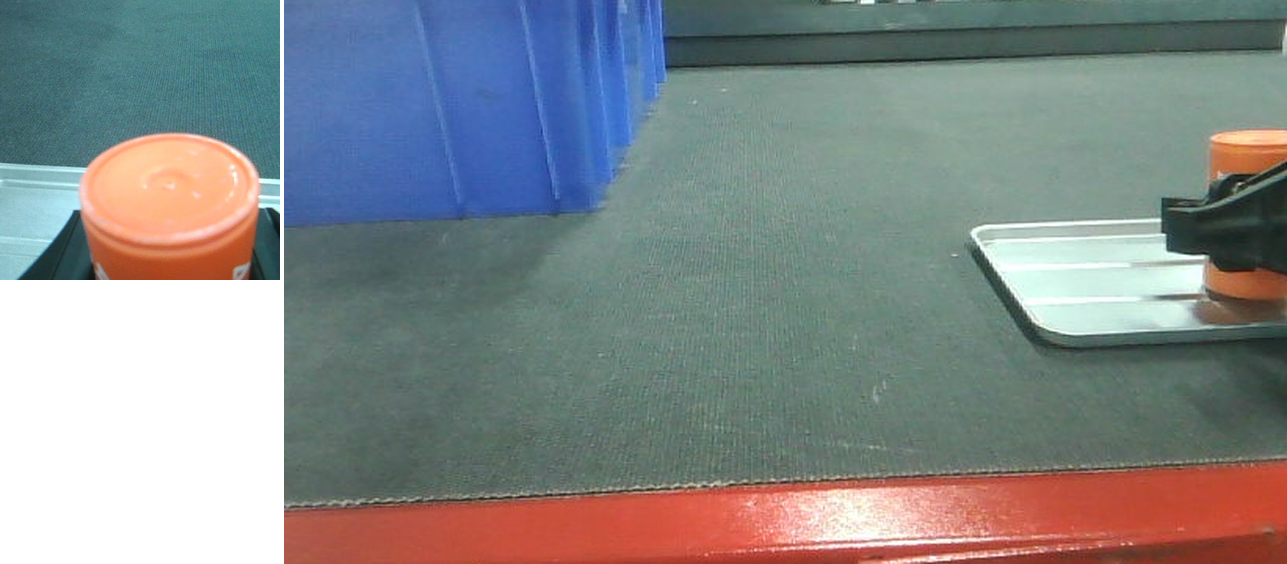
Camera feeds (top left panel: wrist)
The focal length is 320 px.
My fingers reach the capacitor @ (x=169, y=193) once I move 0.00 m to the left, 0.03 m up and 0.04 m back.
